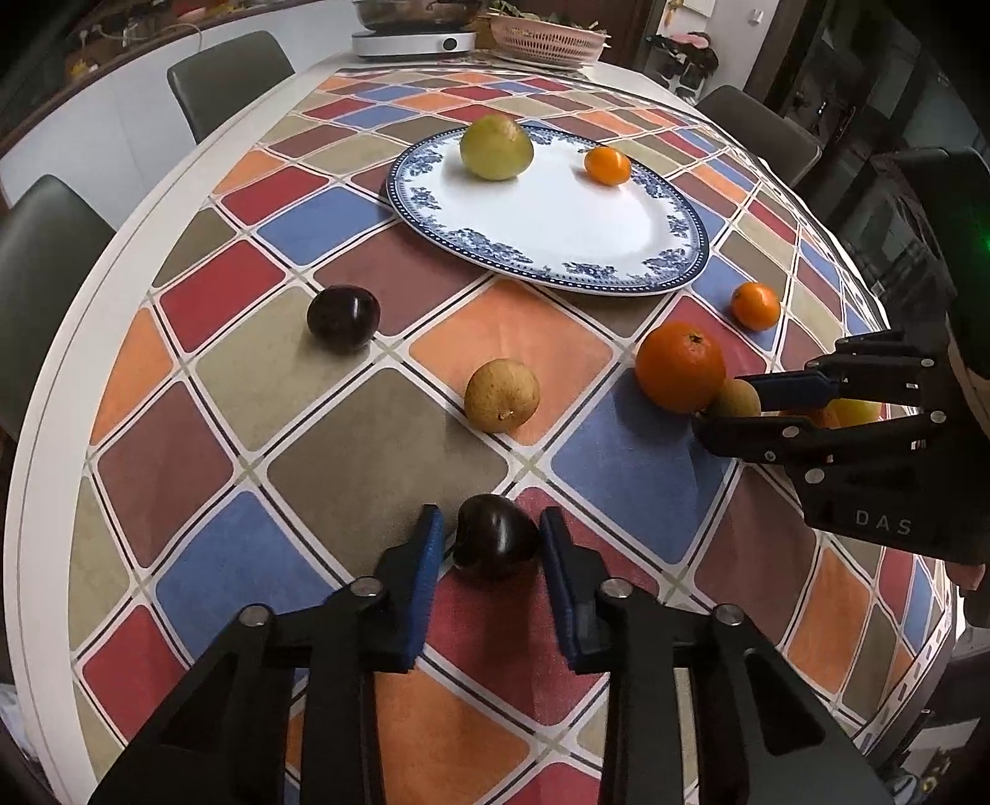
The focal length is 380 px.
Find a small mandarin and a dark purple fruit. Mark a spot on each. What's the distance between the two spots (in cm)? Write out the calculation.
Small mandarin: pixel (607, 165), depth ≈ 22.5 cm
Dark purple fruit: pixel (493, 535), depth ≈ 10.5 cm
Difference in the image plane ≈ 23.8 cm
Depth difference = 22.5 - 10.5 = 12.0 cm
Straight-line distance = sqrt(difference in the image plane^2 + depth difference^2) = sqrt(23.8^2 + 12.0^2) = 26.7 cm
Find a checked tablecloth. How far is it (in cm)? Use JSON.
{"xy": [347, 458], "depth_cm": 13.3}
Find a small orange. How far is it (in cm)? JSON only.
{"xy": [756, 304], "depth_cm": 17.6}
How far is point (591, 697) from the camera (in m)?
0.10
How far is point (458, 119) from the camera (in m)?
0.29
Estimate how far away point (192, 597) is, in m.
0.10
